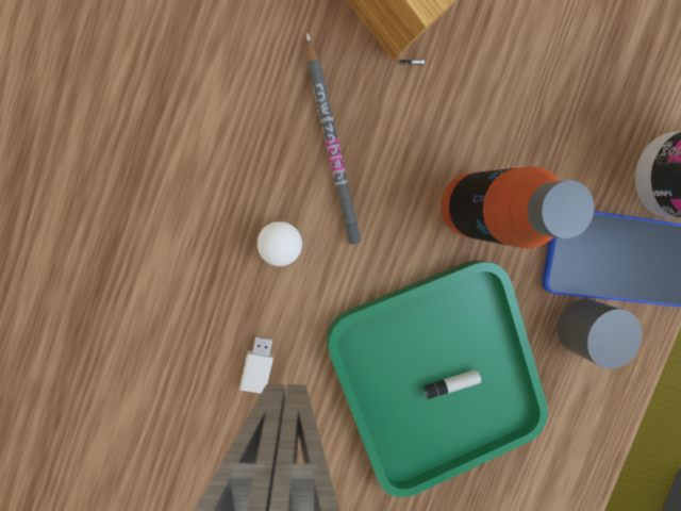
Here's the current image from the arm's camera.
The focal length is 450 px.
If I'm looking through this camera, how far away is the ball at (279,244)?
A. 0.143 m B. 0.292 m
B
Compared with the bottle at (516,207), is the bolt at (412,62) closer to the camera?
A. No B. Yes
A
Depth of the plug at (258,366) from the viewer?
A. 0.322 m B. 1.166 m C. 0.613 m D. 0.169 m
A
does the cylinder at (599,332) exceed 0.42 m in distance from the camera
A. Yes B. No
B
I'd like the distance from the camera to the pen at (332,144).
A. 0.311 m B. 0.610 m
A
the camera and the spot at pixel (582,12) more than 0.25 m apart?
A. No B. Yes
B
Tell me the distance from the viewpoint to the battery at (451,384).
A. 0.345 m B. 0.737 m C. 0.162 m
A
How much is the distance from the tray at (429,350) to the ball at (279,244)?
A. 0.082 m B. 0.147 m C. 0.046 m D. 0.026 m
B
